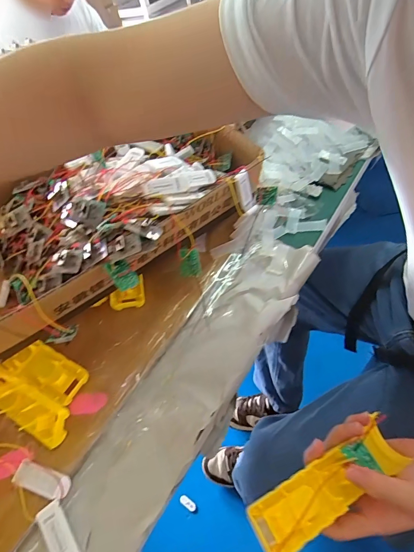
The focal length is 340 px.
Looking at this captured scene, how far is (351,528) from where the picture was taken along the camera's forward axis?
0.287m

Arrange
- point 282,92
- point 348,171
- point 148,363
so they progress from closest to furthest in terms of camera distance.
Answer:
point 282,92
point 148,363
point 348,171

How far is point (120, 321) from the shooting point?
0.434 m

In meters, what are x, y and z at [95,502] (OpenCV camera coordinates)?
(-0.102, 0.207, 0.310)

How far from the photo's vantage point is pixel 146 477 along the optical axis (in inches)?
12.38

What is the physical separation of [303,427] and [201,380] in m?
0.243

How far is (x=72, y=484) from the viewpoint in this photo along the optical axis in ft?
1.052

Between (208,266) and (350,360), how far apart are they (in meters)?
0.601

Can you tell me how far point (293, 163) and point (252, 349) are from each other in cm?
36.0

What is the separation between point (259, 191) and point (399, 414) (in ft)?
1.195

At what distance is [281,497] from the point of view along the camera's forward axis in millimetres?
284

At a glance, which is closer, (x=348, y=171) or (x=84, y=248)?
(x=84, y=248)

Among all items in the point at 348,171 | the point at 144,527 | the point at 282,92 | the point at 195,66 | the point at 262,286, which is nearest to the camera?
the point at 282,92

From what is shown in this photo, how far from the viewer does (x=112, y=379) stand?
1.255 feet

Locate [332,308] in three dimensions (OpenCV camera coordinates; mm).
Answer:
(249, 65, 671)

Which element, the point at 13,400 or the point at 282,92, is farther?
the point at 13,400

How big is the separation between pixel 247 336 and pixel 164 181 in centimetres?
20.9

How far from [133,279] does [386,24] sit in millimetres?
280

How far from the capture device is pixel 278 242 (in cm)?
48.1

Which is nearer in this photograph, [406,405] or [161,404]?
[161,404]

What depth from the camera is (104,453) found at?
0.335m

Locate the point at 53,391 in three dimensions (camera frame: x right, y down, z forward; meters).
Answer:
(-0.166, 0.126, 0.368)

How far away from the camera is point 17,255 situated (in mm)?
394
